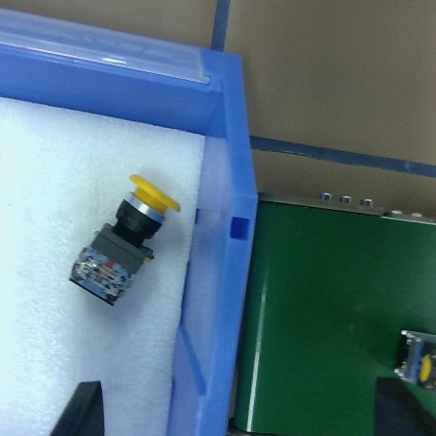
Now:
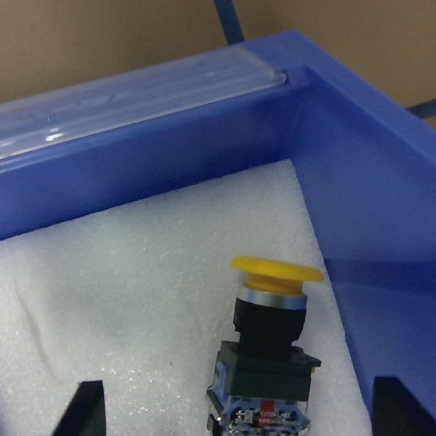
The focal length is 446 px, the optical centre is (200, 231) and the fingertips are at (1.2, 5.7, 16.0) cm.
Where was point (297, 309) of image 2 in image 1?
[156, 220]
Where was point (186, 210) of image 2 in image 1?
[123, 135]
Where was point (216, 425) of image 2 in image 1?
[75, 264]
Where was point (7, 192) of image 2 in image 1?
[16, 68]
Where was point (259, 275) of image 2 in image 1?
[143, 191]
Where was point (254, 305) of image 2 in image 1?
[130, 205]
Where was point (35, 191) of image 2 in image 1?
[33, 76]
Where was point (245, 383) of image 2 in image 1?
[102, 245]
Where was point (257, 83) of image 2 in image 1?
[190, 75]
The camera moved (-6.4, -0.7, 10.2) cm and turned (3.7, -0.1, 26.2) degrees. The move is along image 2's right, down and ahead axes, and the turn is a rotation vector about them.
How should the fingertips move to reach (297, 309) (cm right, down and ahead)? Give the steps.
Same point in image 1: (156, 220)
Lens distortion: small
Corrected for the turn = (156, 220) rotated by (-3.7, 0.1, -26.2) degrees = (163, 268)
Disparity in x = 163 - 297 = -134 px
Pixels from centre = 163 - 200 = -37 px
Depth = (focal length * move right - pixels from centre * move ahead) / disparity = (446 * (-6.4) - (-37) * 10.2) / (-134) = (-2854.4 - (-377.4)) / (-134) = -2477 / (-134) = 18.5 cm
Right of the camera = (x - centre x) * depth / focal length = (297 - 200) * 18.5 / 446 = 4.0 cm
Down from the camera = (y - centre y) * depth / focal length = (309 - 231) * 18.5 / 446 = 3.2 cm
From the fingertips = (right, down, depth) - fingertips = (4.0, 3.2, 18.5) - (1.2, 5.7, 16.0) = (2.8, -2.5, 2.5) cm
Between the fingers? no
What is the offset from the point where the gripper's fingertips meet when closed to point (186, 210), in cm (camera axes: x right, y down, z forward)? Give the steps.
Same point in image 1: (123, 135)
Lens distortion: small
Corrected for the turn = (123, 135) rotated by (-3.7, 0.1, -26.2) degrees = (97, 207)
Disparity in x = 97 - 186 = -89 px
Pixels from centre = 97 - 200 = -103 px
Depth = (focal length * move right - pixels from centre * move ahead) / disparity = (446 * (-6.4) - (-103) * 10.2) / (-89) = (-2854.4 - (-1050.6)) / (-89) = -1803.8 / (-89) = 20.3 cm
Right of the camera = (x - centre x) * depth / focal length = (186 - 200) * 20.3 / 446 = -0.6 cm
Down from the camera = (y - centre y) * depth / focal length = (210 - 231) * 20.3 / 446 = -1.0 cm
From the fingertips = (right, down, depth) - fingertips = (-0.6, -1.0, 20.3) - (1.2, 5.7, 16.0) = (-1.8, -6.7, 4.3) cm
Between the fingers? no
